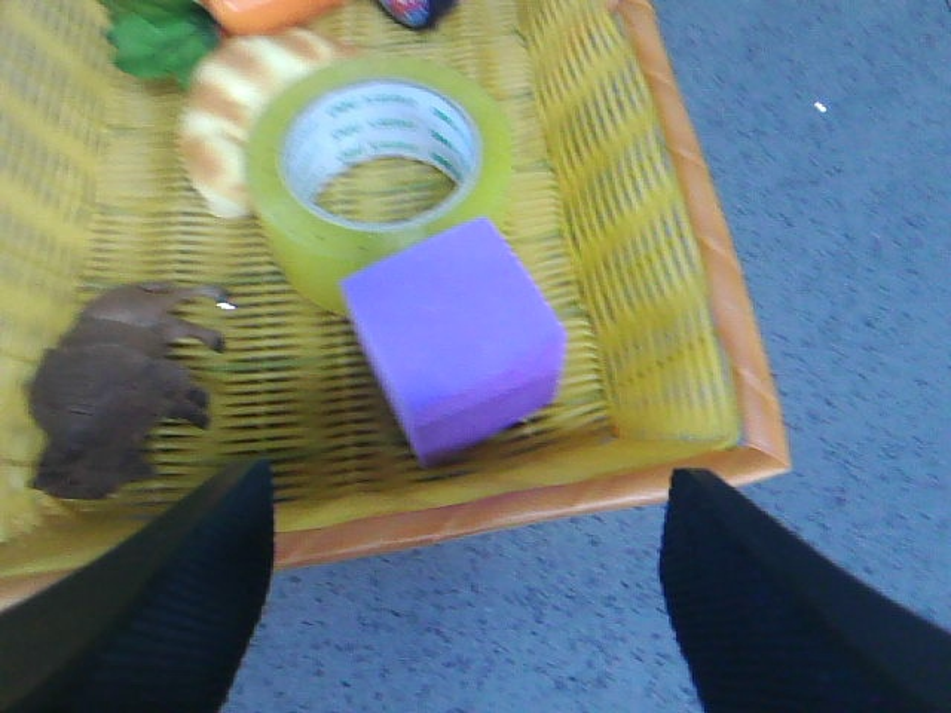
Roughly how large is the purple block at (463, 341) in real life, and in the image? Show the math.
Physical span: about 7.6 cm
Edge pixels: (415, 246), (507, 426)
Apparent span = sqrt((507 - 415)^2 + (426 - 246)^2) = 202 px
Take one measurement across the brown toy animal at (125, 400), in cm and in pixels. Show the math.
Physical span: about 7.9 cm
Edge pixels: (123, 483), (129, 286)
Apparent span = sqrt((129 - 123)^2 + (483 - 286)^2) = 197 px
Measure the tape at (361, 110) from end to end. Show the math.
Physical span: about 11.0 cm
Edge pixels: (265, 231), (487, 96)
Apparent span = sqrt((487 - 265)^2 + (231 - 96)^2) = 260 px
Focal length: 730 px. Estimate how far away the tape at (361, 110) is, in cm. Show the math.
Distance = focal length * physical span / apparent span = 730 * 11.0 / 260 = 30.9 cm
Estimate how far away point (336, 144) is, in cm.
33.5
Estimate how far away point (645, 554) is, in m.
0.287
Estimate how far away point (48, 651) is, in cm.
6.4
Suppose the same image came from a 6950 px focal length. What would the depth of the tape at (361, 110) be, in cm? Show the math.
Distance = focal length * physical span / apparent span = 6950 * 11.0 / 260 = 294.0 cm
